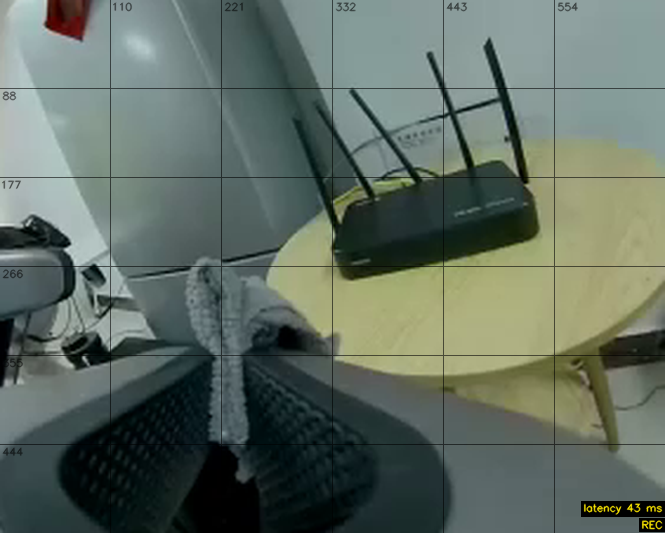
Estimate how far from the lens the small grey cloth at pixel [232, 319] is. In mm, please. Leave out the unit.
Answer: 108
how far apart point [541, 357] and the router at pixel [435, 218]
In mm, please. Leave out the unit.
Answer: 218
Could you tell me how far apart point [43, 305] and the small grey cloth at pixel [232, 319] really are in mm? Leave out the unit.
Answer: 85
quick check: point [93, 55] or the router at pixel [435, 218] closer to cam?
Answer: router at pixel [435, 218]
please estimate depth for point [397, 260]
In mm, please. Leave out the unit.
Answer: 444
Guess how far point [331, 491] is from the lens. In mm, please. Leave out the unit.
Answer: 78
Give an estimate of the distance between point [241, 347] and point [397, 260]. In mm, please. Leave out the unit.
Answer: 354
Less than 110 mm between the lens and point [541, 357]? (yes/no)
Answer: No.
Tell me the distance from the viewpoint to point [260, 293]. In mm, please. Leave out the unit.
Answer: 115
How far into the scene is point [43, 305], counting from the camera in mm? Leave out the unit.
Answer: 117
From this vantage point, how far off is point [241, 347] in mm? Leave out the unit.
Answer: 107
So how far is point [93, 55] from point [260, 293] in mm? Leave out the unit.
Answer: 777
